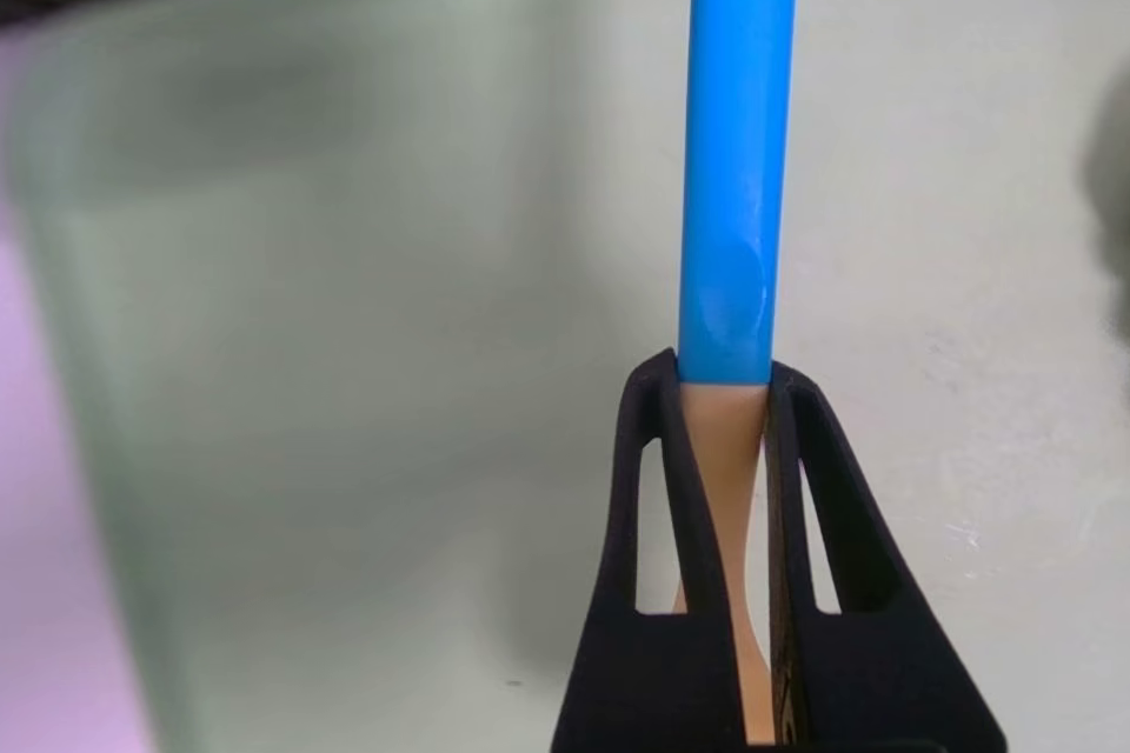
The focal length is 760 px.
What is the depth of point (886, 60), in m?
0.181
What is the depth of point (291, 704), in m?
0.197
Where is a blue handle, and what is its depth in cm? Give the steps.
Location: (722, 181)
Opposite edges: (683, 177), (782, 182)
Size in the image = √((782 - 683)² + (182 - 177)²) = 99 px
Real size ≈ 1.6 cm
Depth = focal length × real size / size in the image = 760 × 1.6 / 99 = 12.3 cm
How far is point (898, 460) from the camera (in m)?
0.188
